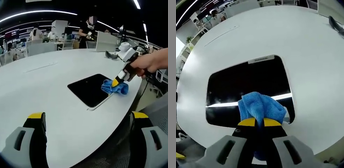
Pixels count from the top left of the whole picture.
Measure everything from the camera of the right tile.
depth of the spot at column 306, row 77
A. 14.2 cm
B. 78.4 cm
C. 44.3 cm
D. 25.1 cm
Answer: A
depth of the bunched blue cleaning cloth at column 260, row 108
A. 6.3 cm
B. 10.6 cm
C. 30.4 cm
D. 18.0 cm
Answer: B
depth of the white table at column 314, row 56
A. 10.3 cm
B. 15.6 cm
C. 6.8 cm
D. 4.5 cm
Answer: B
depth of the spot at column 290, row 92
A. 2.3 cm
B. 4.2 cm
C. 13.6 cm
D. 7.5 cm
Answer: C
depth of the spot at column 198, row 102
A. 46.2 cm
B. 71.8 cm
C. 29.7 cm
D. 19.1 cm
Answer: D
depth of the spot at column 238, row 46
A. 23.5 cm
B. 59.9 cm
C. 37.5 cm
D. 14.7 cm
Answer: A
